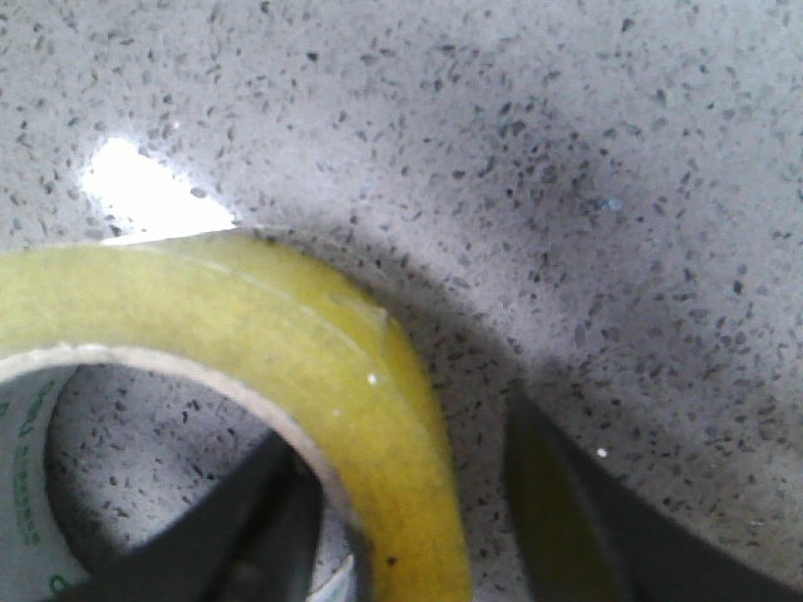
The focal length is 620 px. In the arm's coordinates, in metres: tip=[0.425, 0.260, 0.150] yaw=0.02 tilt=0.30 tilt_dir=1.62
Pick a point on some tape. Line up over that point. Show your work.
Tape: pixel (239, 314)
Spot straight below the gripper: (413, 455)
Gap right in the picture ≈ -0.024 m
Gap up in the picture ≈ 0.030 m
Picture right, in the arm's axes = (cos(yaw), sin(yaw)) = (cos(0.02), sin(0.02)) = (1.000, 0.020)
Picture up, in the arm's axes = (-sin(yaw), cos(yaw)) = (-0.020, 1.000)
Move = gap right × picture right + gap up × picture up = -0.024 × (1.000, 0.020) + 0.030 × (-0.020, 1.000) = (-0.025, 0.030) m
Goal = tip + move = (0.425, 0.260) + (-0.025, 0.030) = (0.400, 0.290) m
Length of the move = √((-0.025)² + 0.030²) = 0.039 m
Lined up to begin with (within 0.02 m)? 0.039 ≥ 0.02, so no
